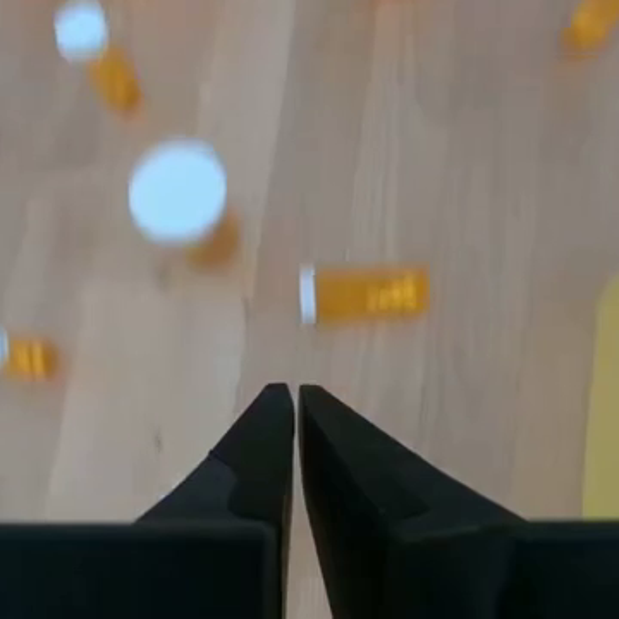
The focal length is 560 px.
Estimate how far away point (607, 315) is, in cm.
27.4
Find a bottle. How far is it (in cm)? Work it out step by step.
Position in the image: (346, 293)
Edge pixels: (300, 294), (429, 294)
Span in the image = 429 - 300 = 129 px
Real span: about 6.5 cm
Distance = focal length * real span / span in the image = 560 * 6.5 / 129 = 28.2 cm
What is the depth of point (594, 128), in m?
0.291
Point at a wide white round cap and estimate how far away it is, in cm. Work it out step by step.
Position in the image: (78, 28)
Edge pixels: (55, 30), (107, 30)
Span in the image = 107 - 55 = 52 px
Real span: about 2.6 cm
Distance = focal length * real span / span in the image = 560 * 2.6 / 52 = 28.0 cm
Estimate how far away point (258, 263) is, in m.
0.302
